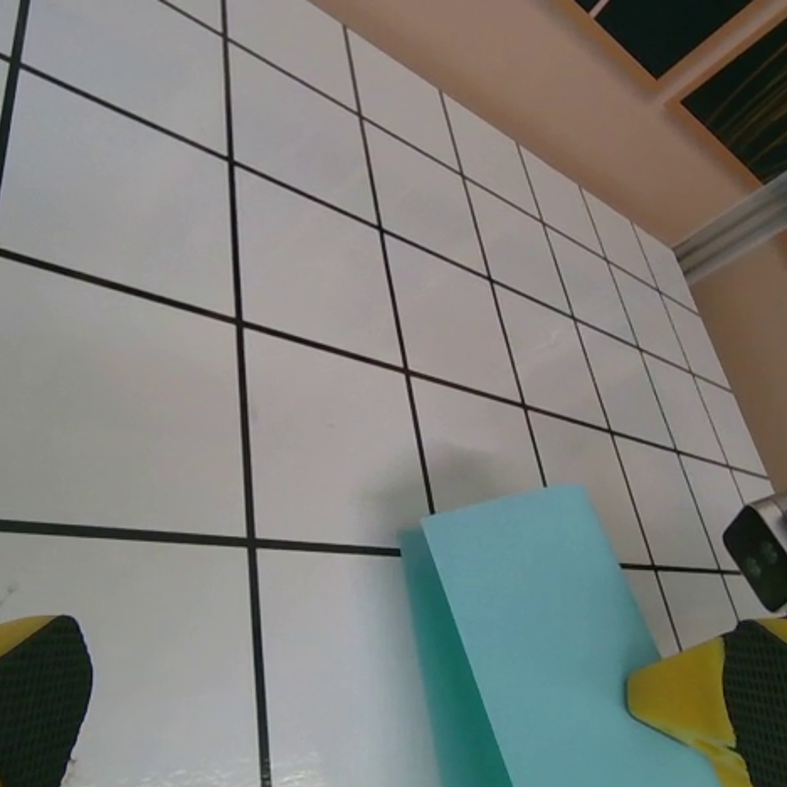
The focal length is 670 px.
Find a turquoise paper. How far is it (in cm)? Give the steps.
Position in the image: (532, 634)
Opposite edges: (426, 686), (652, 644)
Size in pixels = √((652 - 426)² + (686 - 644)²) = 230 px
True size ≈ 9.6 cm
Distance = focal length · true size / size in pixels = 670 · 9.6 / 230 = 28.0 cm
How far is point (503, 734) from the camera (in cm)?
23.4
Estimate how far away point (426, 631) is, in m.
0.29
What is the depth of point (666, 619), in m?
0.42
